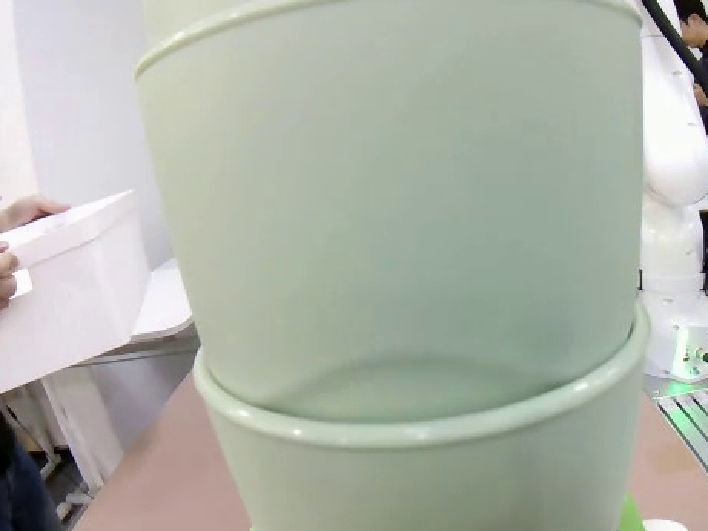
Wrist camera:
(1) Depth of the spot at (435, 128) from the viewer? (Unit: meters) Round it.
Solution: about 0.06 m
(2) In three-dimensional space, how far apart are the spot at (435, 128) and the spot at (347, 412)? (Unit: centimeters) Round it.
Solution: about 4 cm
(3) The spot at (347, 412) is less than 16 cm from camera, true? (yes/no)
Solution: yes
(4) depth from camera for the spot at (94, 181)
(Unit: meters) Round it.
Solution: about 2.23 m
